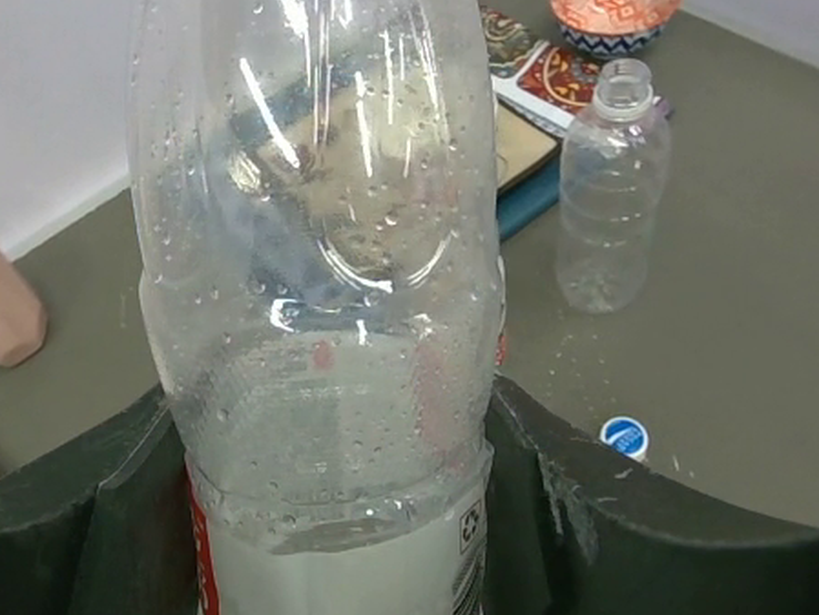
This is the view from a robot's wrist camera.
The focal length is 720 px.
- How far should the jaws open to grab the bottle near (615, 150)?
- Somewhere near 6.2 cm.
- How distant is the bottle near (615, 150) from the blue cap near (624, 433)?
- Around 18.8 cm, point to point.
- Depth reading at the bottle near (615, 150)?
- Looks like 41.7 cm.
